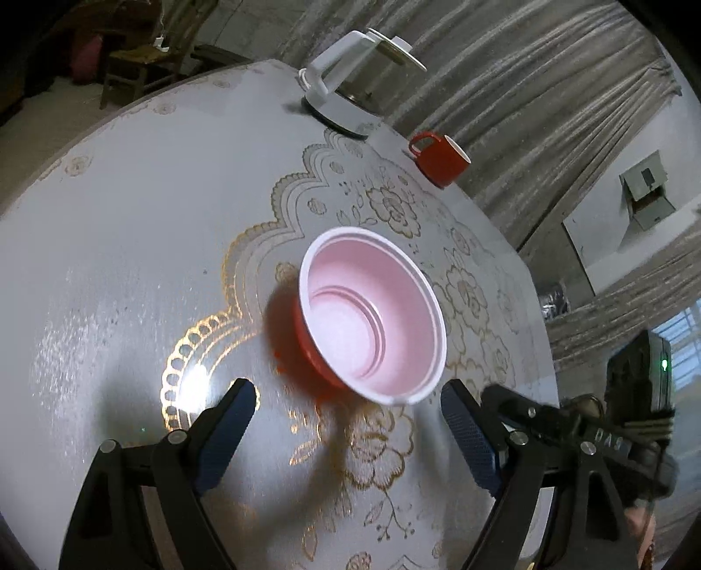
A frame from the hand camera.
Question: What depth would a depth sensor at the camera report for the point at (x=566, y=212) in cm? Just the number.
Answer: 125.0

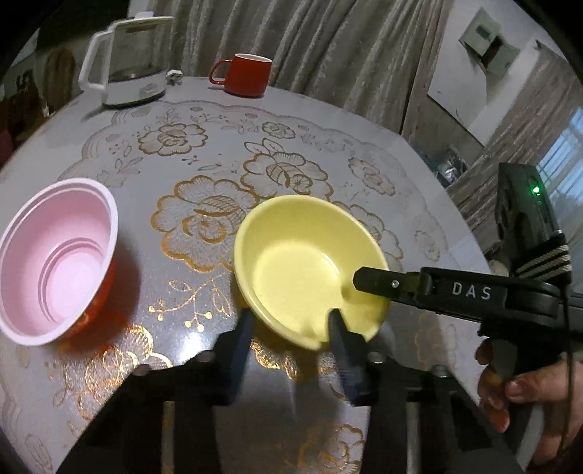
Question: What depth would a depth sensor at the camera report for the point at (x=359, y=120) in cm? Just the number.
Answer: 51.3

